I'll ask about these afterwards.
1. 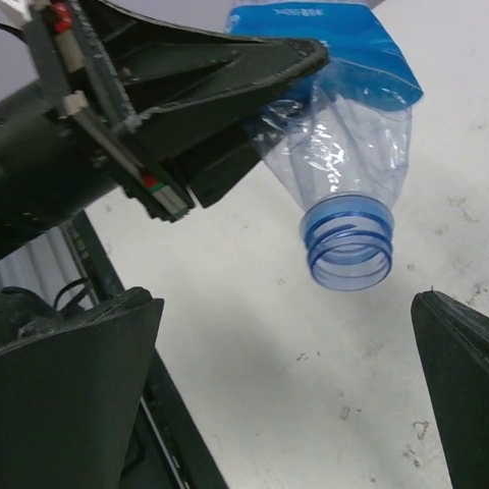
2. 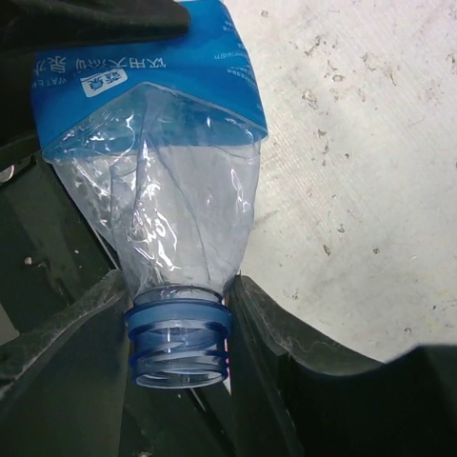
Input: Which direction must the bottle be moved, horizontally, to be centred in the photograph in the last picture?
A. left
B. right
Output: B
